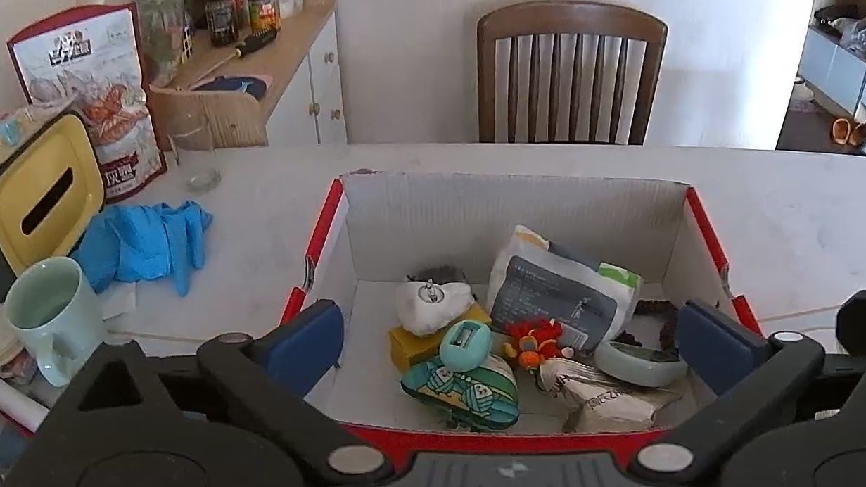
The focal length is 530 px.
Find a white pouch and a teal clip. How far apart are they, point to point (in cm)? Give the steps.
White pouch: pixel (433, 305), depth ≈ 35.1 cm
Teal clip: pixel (466, 343), depth ≈ 32.0 cm
Difference in the image plane ≈ 3.0 cm
Depth difference = 35.1 - 32.0 = 3.1 cm
Straight-line distance = √(difference in the image plane² + depth difference²) = √(3.0² + 3.1²) = 4.3 cm
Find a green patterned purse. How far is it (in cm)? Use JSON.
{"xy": [461, 389], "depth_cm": 30.9}
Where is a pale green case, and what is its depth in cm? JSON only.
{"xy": [641, 361], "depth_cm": 30.3}
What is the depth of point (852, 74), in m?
2.443
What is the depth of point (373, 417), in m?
0.333
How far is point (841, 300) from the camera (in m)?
0.442
